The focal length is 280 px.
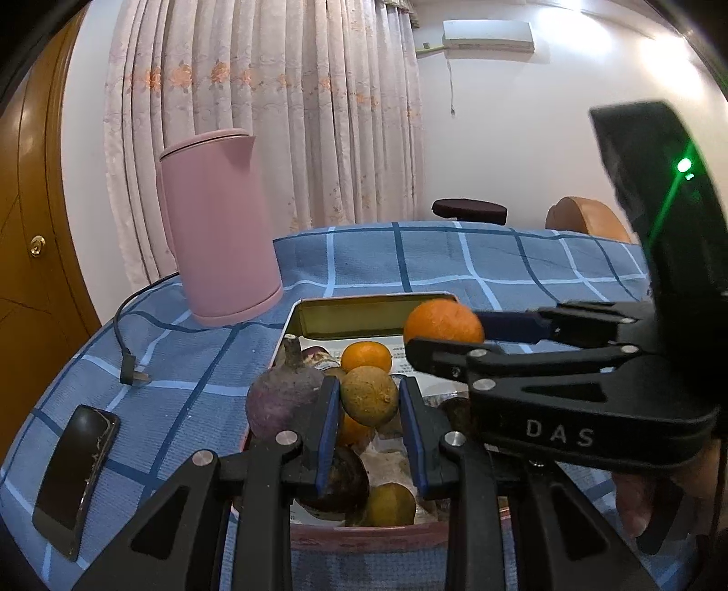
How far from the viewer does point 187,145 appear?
0.205m

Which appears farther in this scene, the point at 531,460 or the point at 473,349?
the point at 473,349

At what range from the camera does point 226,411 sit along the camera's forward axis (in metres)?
0.193

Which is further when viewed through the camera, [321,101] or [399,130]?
[399,130]

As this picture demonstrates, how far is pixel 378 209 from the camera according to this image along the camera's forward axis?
1.871m

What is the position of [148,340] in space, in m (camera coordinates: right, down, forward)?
(-0.268, 0.034, 0.266)

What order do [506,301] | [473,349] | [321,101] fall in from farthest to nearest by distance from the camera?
[321,101] → [506,301] → [473,349]

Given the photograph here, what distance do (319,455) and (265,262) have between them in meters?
0.297

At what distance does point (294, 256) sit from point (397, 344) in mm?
241

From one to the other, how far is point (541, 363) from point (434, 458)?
47 millimetres

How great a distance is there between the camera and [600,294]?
1.073 ft

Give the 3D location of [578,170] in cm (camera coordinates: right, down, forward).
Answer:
(188.0, -127.0, 169.9)

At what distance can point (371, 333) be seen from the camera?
0.274m

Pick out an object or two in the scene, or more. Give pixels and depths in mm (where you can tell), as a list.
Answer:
- pink metal tin (362, 302): 257 mm
- small yellow-brown citrus fruit (370, 396): 110 mm
- tall pink kettle (219, 227): 265 mm
- black phone (75, 468)
- blue checked cloth (455, 255): 406 mm

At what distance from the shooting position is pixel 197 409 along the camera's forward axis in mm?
191

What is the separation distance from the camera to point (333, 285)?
38.9cm

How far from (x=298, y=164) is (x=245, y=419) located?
125.3cm

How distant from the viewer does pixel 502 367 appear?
8.8 centimetres
